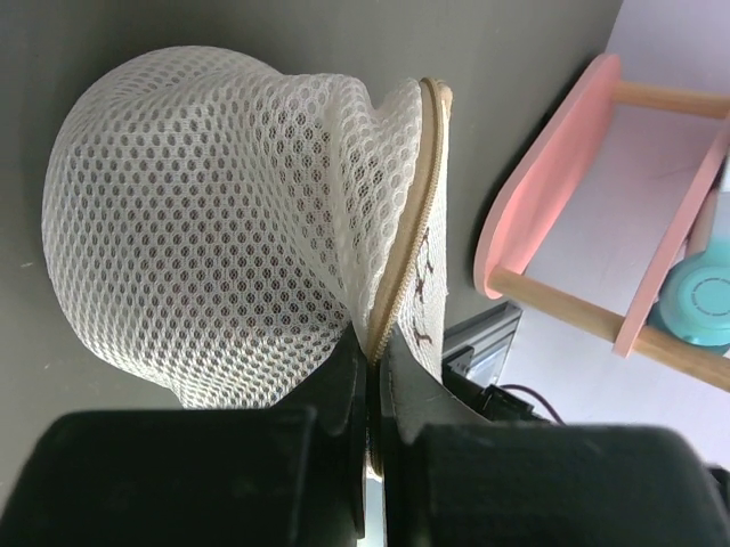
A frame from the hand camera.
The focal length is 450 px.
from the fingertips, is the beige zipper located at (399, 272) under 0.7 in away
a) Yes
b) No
b) No
